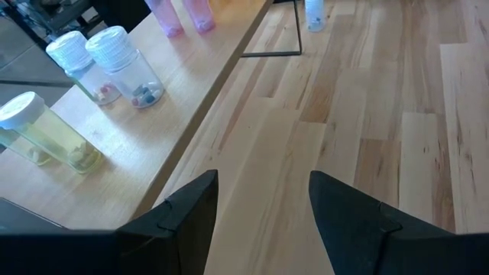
Prompt: Suppose the white cap @ [23, 110] stays put and the pink bottle @ [202, 12] is blown toward it. Would the pink bottle @ [202, 12] drift to the right in the photo?
Response: No.

Prompt: Which side of the white cap @ [23, 110], right or left as the camera sees it, would you poke so that it slides farther from the pink bottle @ [202, 12]?
Response: Right.

Prompt: If the robot must leave behind whichever item appears nearer the bottom of the photo, which of the pink bottle @ [202, 12] or the white cap @ [23, 110] does it take?
Response: The pink bottle.

